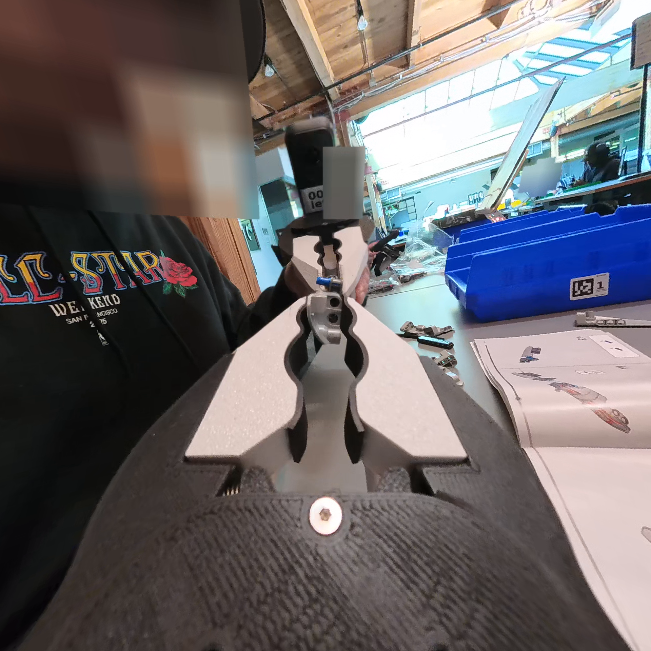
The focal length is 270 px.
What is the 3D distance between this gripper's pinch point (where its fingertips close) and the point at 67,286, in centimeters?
21.9

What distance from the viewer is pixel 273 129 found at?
4786mm

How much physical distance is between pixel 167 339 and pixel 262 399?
0.830 feet

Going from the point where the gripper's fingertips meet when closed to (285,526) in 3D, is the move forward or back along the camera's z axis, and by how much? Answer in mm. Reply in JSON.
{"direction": "back", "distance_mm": 104}

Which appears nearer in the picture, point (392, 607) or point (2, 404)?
point (392, 607)

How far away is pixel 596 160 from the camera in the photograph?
3.35m

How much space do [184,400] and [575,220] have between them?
0.68 meters

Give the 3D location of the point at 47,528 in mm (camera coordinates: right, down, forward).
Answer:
(-173, 126, 169)

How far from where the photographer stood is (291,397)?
0.255 ft

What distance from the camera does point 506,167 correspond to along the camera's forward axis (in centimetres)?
118.2

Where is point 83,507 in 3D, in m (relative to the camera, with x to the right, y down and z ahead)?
(-0.164, 0.123, 0.185)

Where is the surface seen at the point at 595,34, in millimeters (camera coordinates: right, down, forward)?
(3607, -3888, 3648)

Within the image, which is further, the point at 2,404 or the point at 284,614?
the point at 2,404

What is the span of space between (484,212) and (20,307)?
1437 mm

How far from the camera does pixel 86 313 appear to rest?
0.23m

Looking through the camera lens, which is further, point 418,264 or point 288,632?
point 418,264

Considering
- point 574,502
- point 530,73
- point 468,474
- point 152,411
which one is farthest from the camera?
point 530,73

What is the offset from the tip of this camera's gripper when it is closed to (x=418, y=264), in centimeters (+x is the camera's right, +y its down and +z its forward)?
(32.0, -19.4, 78.3)

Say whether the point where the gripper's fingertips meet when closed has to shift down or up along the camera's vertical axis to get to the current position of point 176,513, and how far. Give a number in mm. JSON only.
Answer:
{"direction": "down", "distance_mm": 51}

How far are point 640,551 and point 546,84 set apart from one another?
6.89 metres

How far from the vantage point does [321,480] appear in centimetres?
20.6

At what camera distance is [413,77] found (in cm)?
415.9

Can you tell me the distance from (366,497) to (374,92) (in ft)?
18.64

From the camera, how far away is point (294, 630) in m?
0.04

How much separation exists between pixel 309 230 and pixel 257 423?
0.23 metres

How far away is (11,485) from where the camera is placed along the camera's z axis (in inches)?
6.48

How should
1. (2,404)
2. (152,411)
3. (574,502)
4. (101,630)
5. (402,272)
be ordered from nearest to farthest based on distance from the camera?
1. (101,630)
2. (574,502)
3. (2,404)
4. (152,411)
5. (402,272)
